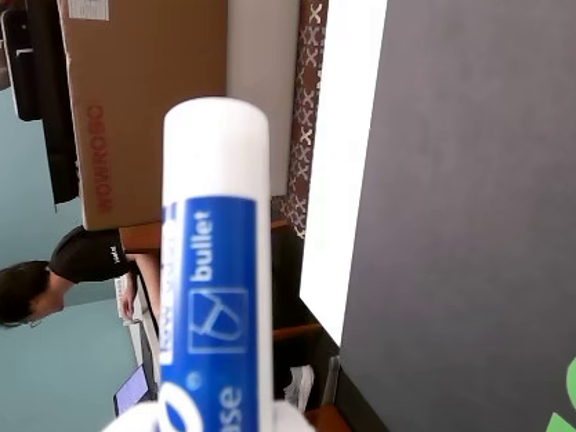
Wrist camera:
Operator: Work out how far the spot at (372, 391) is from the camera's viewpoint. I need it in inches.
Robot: That's 15.1 inches.
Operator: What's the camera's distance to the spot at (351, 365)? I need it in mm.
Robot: 406 millimetres.
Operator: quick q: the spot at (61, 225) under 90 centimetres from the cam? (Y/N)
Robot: N
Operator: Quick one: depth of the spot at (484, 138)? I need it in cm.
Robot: Somewhere near 25.6 centimetres.
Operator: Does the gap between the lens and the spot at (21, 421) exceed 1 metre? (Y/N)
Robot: Y
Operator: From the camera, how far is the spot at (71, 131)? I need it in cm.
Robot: Looks like 60.0 centimetres.
